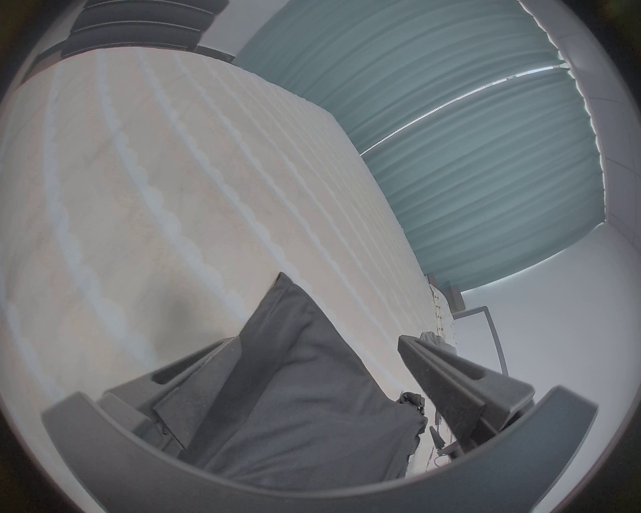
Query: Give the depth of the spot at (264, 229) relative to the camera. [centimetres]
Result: Roughly 19.4 cm
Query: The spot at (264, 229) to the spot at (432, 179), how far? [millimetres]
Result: Roughly 1461 mm
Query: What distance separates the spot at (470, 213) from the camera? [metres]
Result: Roughly 1.142 m
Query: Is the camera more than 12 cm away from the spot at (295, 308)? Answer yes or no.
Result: Yes
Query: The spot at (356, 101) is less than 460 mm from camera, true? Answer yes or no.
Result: No
